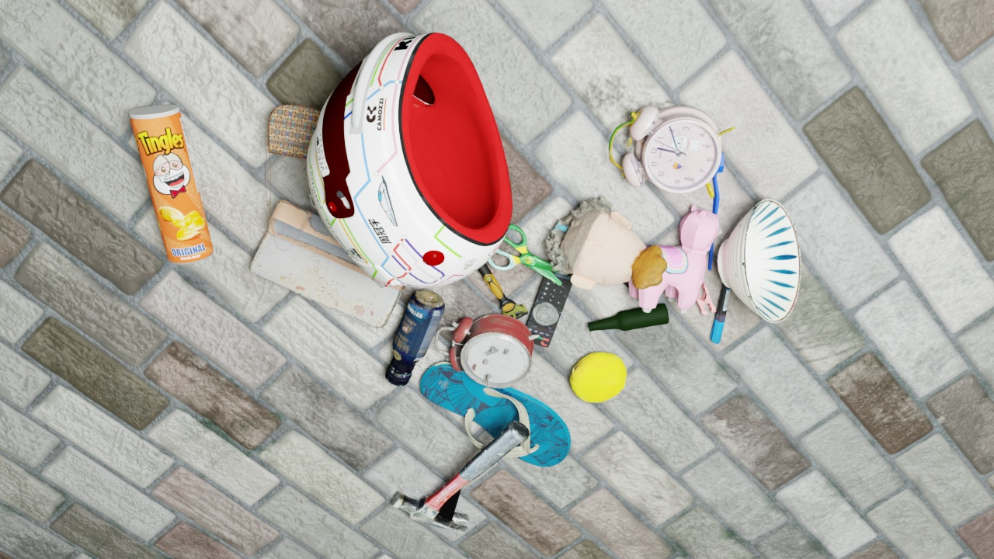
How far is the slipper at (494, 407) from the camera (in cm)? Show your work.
Opposite edges: (430, 365), (566, 456)
Actual span parallel to the image plane ≈ 26.9 cm
Span in pixels = √((566 − 430)² + (456 − 365)²) = 164 px
Focal length ≈ 710 px
Distance from the camera = focal length × actual span ÷ span in pixels = 710 × 26.9 ÷ 164 = 116.5 cm
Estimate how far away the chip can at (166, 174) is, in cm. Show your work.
Opposite edges: (152, 105), (190, 262)
Actual span parallel to the image plane ≈ 22.2 cm
Span in pixels = √((190 − 152)² + (262 − 105)²) = 162 px
Distance from the camera = focal length × actual span ÷ span in pixels = 710 × 22.2 ÷ 162 = 97.3 cm
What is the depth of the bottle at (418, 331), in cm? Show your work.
Opposite edges: (432, 291), (393, 384)
Actual span parallel to the image plane ≈ 15.7 cm
Span in pixels = √((432 − 393)² + (384 − 291)²) = 101 px
Distance from the camera = focal length × actual span ÷ span in pixels = 710 × 15.7 ÷ 101 = 110.4 cm
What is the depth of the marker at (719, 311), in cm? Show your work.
Opposite edges: (726, 287), (713, 343)
Actual span parallel to the image plane ≈ 9.0 cm
Span in pixels = √((726 − 713)² + (343 − 287)²) = 57 px
Distance from the camera = focal length × actual span ÷ span in pixels = 710 × 9.0 ÷ 57 = 112.1 cm
